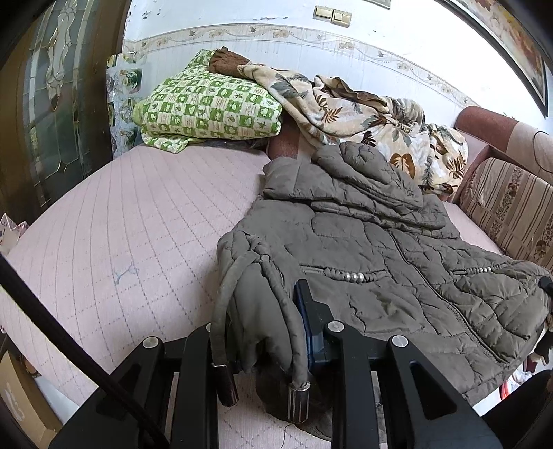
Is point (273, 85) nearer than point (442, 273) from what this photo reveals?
No

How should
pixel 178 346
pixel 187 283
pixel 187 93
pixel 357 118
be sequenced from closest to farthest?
1. pixel 178 346
2. pixel 187 283
3. pixel 187 93
4. pixel 357 118

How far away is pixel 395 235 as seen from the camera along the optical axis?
1.162ft

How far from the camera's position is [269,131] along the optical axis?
1.898 ft

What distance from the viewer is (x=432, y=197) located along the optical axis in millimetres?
485

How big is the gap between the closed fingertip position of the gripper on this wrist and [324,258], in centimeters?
14.9

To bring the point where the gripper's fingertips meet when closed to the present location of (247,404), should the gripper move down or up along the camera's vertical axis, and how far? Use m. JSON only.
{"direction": "down", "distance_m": 0.117}

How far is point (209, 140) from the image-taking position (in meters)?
0.686

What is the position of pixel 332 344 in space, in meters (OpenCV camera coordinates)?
(0.022, 0.044, 0.072)

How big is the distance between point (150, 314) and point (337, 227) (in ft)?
0.949

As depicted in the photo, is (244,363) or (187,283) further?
(187,283)

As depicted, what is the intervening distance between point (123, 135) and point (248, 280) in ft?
3.386

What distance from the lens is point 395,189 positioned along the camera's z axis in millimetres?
371

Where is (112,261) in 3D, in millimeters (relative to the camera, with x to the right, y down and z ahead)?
(-226, 43, 230)

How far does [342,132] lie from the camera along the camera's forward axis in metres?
0.621

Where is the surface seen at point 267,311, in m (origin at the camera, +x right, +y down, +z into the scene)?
(-0.003, 0.032, 0.079)

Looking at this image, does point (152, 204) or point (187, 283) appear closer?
point (187, 283)

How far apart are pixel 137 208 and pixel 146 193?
0.211 ft

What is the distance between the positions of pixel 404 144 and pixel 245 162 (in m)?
0.574

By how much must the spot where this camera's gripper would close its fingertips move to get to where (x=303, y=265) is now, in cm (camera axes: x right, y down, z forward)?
(3.3, 0.6, 11.9)

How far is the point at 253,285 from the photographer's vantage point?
88 mm

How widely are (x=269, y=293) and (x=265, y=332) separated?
17mm

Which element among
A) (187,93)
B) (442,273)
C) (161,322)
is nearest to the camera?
(161,322)

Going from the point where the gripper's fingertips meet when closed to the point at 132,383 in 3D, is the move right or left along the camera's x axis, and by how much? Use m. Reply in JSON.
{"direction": "left", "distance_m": 0.049}

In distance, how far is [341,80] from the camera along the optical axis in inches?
25.98

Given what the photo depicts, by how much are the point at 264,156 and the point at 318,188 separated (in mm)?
392

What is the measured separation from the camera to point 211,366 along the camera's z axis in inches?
2.47
